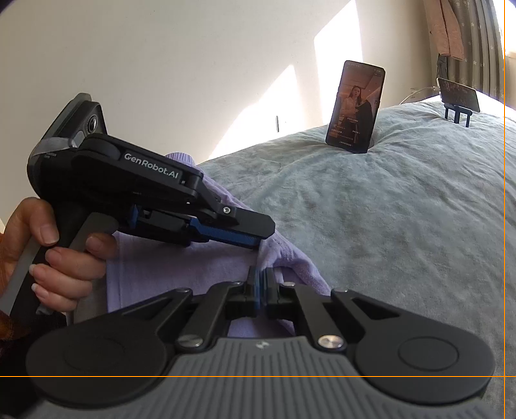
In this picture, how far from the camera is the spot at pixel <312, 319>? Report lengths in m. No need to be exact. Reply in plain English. Estimated at 0.07 metres.
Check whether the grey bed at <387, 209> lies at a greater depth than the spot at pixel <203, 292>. yes
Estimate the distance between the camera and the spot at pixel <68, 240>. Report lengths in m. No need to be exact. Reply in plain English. About 0.13 metres.
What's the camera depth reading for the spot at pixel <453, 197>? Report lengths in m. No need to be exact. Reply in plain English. I'd say 0.23 metres.
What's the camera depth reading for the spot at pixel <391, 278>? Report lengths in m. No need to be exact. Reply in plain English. Maybe 0.17 metres.
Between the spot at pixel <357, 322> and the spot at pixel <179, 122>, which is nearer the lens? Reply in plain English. The spot at pixel <357, 322> is nearer.
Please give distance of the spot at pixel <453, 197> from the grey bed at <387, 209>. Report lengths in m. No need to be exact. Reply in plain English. About 0.11 metres apart.
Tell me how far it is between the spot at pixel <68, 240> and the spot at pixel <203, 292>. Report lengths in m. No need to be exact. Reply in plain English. About 0.11 metres, straight-line.
